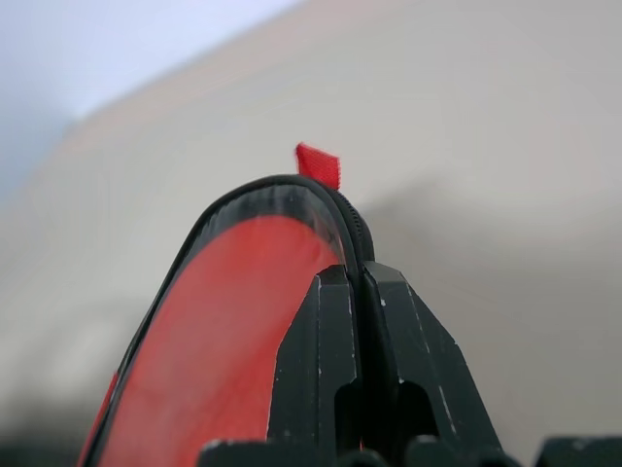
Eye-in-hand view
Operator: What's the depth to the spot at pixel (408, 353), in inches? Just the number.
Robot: 2.5
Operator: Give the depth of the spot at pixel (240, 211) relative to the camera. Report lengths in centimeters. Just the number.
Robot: 16.6
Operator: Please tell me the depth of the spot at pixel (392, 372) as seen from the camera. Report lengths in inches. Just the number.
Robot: 2.5
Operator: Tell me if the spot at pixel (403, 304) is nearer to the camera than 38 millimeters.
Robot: No
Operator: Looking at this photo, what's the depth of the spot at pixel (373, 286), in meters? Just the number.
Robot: 0.079
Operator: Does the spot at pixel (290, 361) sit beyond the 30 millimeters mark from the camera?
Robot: Yes
